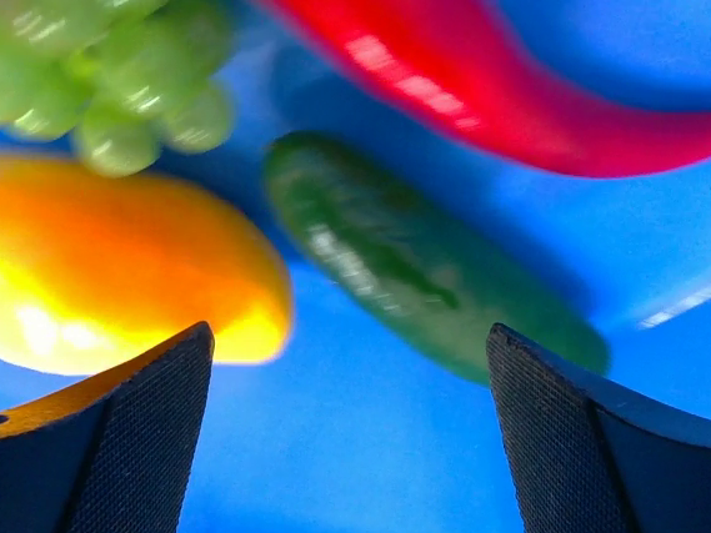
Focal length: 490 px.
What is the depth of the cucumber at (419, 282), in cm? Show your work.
Real size ~ 4.1 cm
Endpoints: (386, 325), (464, 225)
Size in the image = sqrt((464 - 386)**2 + (325 - 225)**2) = 127 px
Distance from the camera = focal length * real size / size in the image = 490 * 4.1 / 127 = 15.8 cm
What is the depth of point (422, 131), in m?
0.14
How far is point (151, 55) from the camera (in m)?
0.10
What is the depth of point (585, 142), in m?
0.12
